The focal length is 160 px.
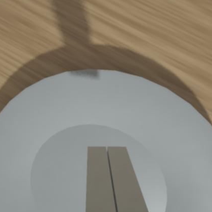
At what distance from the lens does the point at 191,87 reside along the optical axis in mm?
156

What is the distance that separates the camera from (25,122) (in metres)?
0.159

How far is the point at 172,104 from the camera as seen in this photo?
0.143 metres

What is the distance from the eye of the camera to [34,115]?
0.517ft

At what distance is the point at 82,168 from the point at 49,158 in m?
0.039

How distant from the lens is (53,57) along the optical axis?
15.8 cm

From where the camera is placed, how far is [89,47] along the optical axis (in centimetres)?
15.4

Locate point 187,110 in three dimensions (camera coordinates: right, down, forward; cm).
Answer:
(6.7, 0.3, 14.2)

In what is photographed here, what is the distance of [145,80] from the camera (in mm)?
140

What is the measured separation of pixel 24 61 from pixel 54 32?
0.046m

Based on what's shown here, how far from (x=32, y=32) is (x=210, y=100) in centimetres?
18.6

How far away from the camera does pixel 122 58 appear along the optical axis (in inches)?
6.08

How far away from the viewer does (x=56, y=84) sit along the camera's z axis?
0.147 metres

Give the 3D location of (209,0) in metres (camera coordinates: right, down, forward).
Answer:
(0.086, -0.090, 0.143)

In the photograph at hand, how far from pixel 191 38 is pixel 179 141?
9.2 cm

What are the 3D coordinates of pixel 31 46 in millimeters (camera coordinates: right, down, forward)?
(-80, -64, 158)
